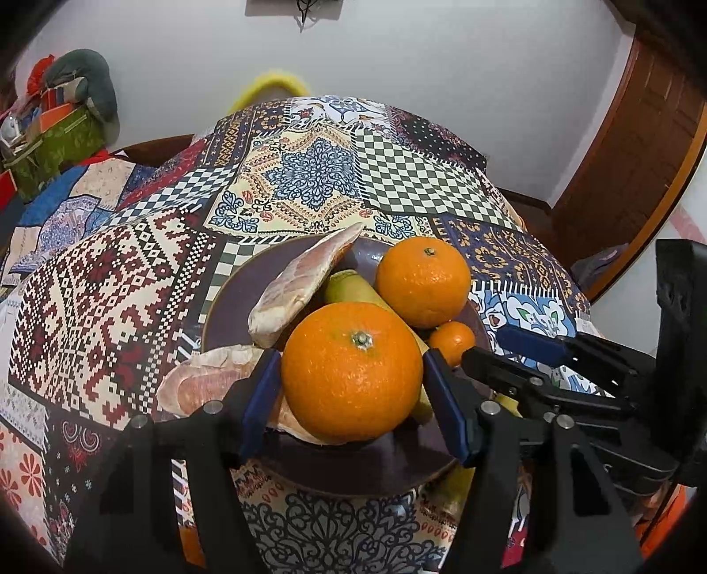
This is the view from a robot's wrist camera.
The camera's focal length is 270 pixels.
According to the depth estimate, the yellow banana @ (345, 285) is 17.2 cm from the camera.
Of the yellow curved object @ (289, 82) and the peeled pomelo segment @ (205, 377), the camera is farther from the yellow curved object.
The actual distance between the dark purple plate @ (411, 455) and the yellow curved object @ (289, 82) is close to 137.7 cm.
